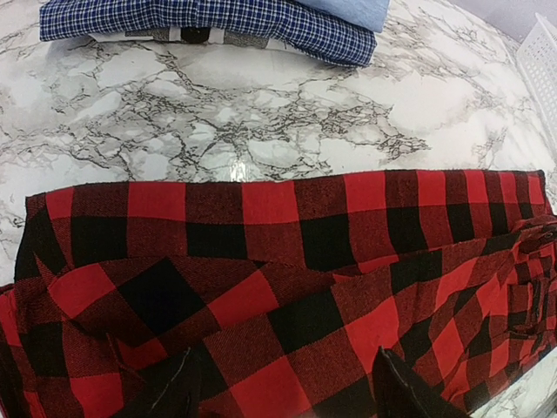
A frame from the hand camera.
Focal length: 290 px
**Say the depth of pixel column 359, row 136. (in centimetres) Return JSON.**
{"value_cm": 24.6}

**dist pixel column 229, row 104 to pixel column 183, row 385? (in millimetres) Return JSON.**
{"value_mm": 201}

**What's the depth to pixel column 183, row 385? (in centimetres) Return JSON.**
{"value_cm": 7.6}

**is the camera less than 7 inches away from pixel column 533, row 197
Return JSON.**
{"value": false}

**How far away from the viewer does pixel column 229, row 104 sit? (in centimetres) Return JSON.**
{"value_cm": 22.0}

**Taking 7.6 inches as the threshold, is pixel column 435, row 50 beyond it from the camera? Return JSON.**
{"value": true}

